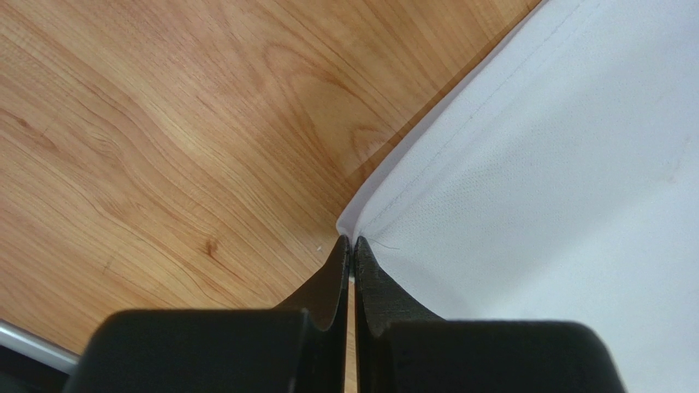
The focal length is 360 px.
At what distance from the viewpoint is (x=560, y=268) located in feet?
0.59

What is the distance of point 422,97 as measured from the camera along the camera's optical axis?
0.14 m

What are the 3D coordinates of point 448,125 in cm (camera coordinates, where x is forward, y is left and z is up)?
(14.0, -3.7, 3.0)

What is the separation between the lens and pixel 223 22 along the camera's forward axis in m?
0.12

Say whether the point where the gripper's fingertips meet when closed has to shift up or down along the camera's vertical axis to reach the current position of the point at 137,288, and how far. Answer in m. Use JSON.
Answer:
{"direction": "down", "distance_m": 0.020}

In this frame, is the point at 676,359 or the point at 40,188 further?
the point at 676,359

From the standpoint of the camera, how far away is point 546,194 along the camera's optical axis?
0.525ft

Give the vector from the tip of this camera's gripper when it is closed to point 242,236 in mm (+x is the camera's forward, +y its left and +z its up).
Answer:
(2, 47, 3)

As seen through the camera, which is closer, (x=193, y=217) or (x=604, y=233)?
(x=193, y=217)

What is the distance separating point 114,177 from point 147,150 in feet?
0.06

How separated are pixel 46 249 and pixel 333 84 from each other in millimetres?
133

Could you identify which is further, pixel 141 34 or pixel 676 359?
pixel 676 359

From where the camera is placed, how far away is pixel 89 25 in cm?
11.2

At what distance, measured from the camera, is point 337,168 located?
14.4 centimetres

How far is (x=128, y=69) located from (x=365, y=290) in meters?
0.11

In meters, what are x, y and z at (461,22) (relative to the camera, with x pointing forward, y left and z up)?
(0.127, -0.039, 0.064)

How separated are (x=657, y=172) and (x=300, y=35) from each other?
172 millimetres

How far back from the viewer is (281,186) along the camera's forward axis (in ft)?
0.47

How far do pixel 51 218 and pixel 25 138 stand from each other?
0.104 ft

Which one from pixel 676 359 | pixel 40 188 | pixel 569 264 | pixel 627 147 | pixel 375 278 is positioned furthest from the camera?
pixel 676 359

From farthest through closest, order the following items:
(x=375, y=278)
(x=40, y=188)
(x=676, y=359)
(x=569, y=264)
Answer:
(x=676, y=359) > (x=569, y=264) > (x=40, y=188) > (x=375, y=278)

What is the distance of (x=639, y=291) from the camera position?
0.646 feet

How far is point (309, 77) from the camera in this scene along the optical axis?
5.05 inches

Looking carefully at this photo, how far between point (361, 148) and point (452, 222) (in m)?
0.05

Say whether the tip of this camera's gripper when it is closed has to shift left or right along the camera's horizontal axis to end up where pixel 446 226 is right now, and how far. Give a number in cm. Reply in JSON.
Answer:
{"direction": "right", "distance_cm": 4.3}

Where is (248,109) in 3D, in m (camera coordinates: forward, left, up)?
(0.130, 0.039, 0.033)

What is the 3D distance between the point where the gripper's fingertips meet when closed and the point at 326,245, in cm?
1.5
